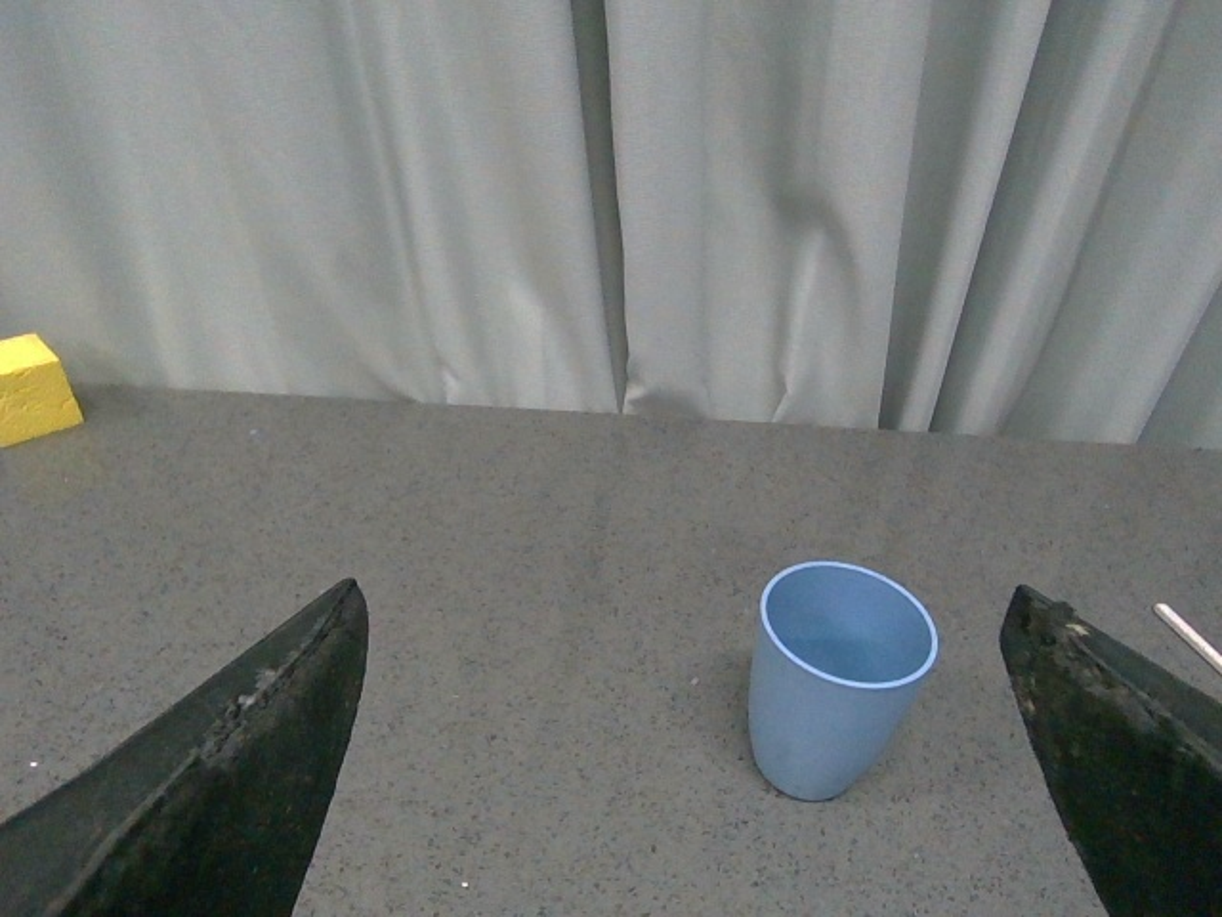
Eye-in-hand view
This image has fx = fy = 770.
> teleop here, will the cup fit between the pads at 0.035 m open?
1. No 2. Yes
1
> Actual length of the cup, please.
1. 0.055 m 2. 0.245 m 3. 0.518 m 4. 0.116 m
4
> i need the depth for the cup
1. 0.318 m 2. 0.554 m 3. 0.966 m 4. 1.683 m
1
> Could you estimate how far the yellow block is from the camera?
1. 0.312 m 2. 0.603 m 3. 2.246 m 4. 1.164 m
2
